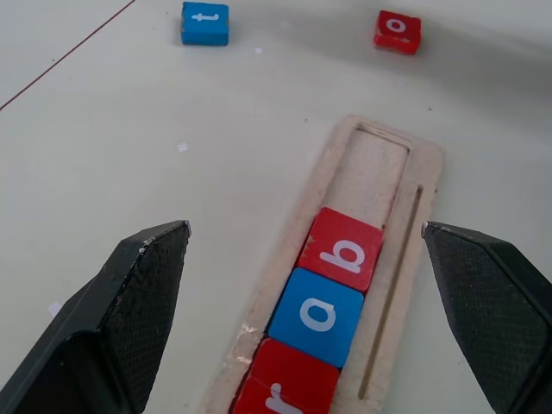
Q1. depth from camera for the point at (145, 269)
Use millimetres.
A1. approx. 72 mm

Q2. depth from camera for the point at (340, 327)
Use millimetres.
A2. approx. 130 mm

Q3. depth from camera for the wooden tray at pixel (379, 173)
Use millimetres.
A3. approx. 173 mm

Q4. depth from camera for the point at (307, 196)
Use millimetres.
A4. approx. 162 mm

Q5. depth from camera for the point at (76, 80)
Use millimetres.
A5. approx. 187 mm

